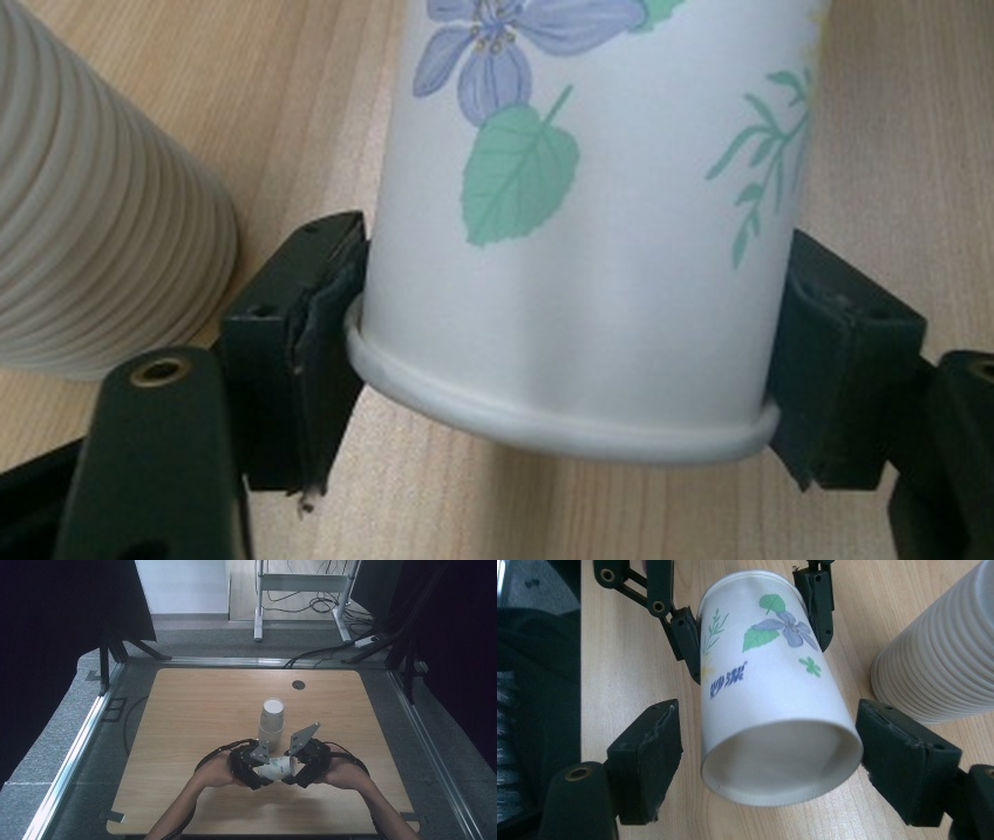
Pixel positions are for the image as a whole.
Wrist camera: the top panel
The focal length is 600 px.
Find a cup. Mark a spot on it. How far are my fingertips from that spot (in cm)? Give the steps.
Where the fingertips would meet: at (560, 275), depth ~ 11.2 cm
Cup: at (582, 183), depth ~ 5.2 cm
Forward = object depth - fingertip depth = 5.2 - 11.2 = -6.0 cm
Right of the fingertips ~ -0.3 cm
Down from the fingertips ~ -0.9 cm
Distance = sqrt(forward**2 + right**2 + down**2) = sqrt((-6.0)**2 + (-0.3)**2 + (-0.9)**2) = 6.1 cm
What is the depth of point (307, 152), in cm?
18.5
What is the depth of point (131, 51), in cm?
20.3
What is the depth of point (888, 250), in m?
0.16
